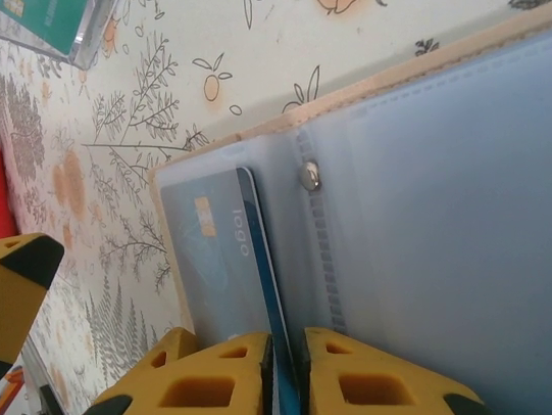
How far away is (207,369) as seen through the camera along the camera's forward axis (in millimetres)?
73

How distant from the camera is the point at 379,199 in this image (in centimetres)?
8.1

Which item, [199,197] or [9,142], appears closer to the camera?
[199,197]

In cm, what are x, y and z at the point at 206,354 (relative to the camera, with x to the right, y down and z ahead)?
(-1.4, 2.9, 7.9)

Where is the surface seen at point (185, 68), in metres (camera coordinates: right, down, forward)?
(-0.031, -0.047, 0.137)

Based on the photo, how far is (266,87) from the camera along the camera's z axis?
107mm

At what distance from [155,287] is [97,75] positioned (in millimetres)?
111

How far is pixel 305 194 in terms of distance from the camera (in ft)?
0.315

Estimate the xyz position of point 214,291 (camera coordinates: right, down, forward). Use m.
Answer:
(-0.019, 0.026, 0.123)

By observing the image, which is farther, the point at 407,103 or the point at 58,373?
the point at 58,373

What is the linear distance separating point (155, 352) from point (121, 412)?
0.224 feet

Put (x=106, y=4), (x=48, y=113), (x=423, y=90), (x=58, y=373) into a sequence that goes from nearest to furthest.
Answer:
(x=423, y=90) → (x=106, y=4) → (x=48, y=113) → (x=58, y=373)

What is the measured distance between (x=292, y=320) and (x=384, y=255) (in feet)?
0.097

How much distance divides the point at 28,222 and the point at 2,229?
2.96 inches

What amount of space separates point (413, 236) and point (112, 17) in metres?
0.168

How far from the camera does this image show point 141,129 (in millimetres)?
172

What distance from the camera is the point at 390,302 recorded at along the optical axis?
83 mm

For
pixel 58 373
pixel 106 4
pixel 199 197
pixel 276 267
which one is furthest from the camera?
pixel 58 373

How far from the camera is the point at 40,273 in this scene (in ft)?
0.625

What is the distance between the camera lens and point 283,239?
0.096 meters

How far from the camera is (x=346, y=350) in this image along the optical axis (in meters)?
0.080
